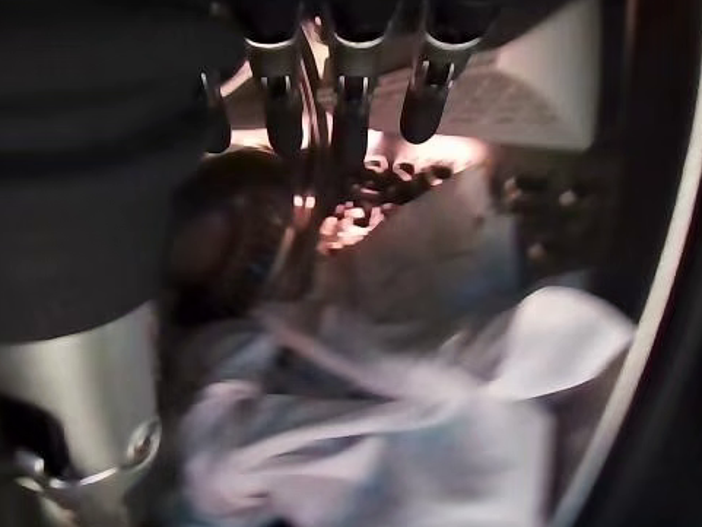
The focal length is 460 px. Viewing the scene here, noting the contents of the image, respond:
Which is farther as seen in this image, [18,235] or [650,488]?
[650,488]

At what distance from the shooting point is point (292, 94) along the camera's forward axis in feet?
0.442

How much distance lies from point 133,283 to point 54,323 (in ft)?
0.040

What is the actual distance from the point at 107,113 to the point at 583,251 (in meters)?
0.159

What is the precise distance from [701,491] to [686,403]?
0.085 ft

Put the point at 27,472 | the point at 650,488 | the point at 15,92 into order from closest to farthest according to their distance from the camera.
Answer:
the point at 15,92 < the point at 27,472 < the point at 650,488

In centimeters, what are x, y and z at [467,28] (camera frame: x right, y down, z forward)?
(2.5, -5.2, 10.7)

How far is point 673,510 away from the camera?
0.156 metres

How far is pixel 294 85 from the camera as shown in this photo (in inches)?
5.22

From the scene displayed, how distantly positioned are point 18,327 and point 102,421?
0.025 m

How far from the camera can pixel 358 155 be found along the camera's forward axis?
16.7cm

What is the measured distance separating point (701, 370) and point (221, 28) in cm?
16.8

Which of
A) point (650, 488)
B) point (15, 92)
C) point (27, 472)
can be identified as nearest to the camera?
point (15, 92)

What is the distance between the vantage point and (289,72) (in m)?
0.124

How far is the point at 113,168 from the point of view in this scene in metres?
0.054

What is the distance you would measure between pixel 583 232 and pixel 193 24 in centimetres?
15.1

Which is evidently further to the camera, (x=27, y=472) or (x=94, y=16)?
(x=27, y=472)

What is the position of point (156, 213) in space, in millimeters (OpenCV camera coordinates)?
(-28, -7, 64)

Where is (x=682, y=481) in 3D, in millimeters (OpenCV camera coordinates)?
(101, 67, 155)

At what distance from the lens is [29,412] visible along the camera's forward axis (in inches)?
2.83

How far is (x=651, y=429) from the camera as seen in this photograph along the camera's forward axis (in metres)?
0.161

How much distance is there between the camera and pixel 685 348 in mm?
155

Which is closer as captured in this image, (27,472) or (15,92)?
(15,92)
